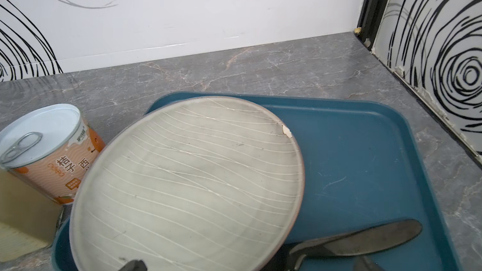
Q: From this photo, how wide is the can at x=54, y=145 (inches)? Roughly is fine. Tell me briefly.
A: A grasp on the can at x=54, y=145 requires a jaw opening of about 3 in.
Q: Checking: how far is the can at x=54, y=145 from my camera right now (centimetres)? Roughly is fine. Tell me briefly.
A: The can at x=54, y=145 is at a depth of 18 cm.
